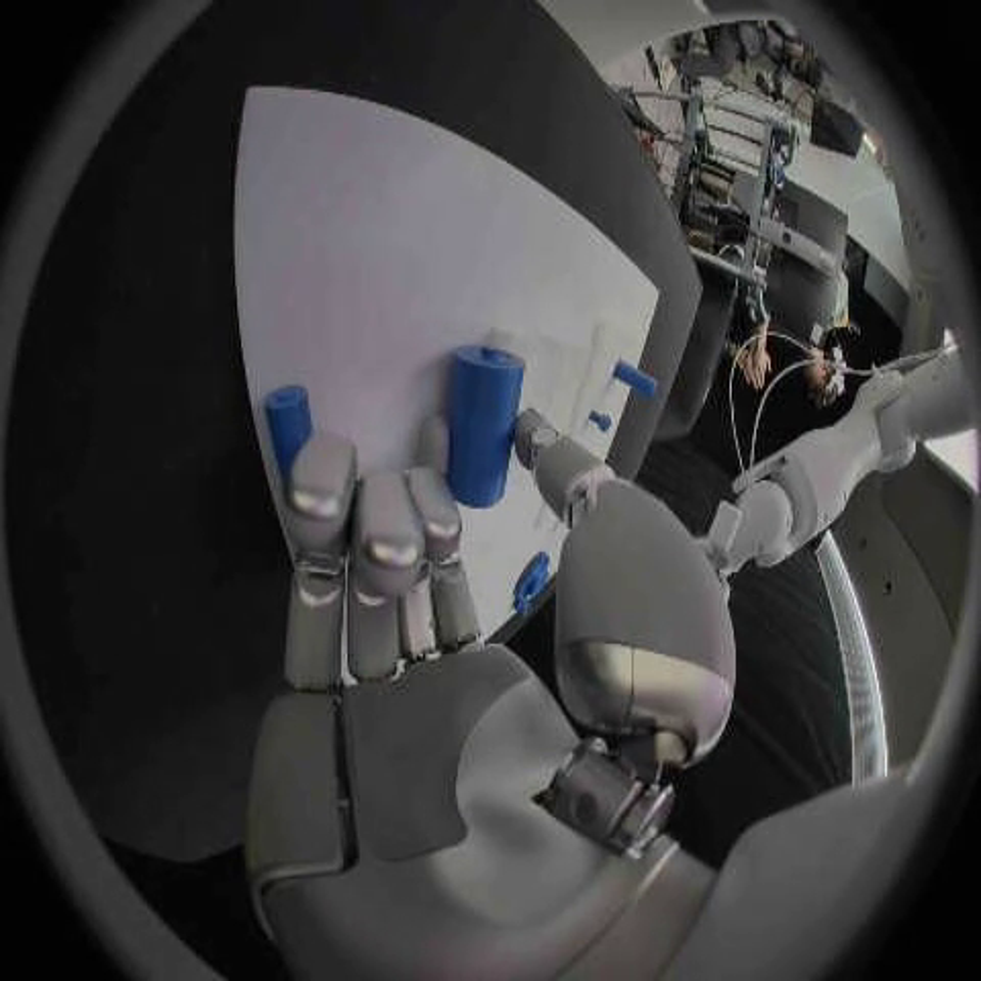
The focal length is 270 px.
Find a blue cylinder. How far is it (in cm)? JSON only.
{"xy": [485, 383], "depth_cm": 11.4}
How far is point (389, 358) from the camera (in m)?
0.105
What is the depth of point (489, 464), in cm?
13.6
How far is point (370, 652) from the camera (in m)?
0.081
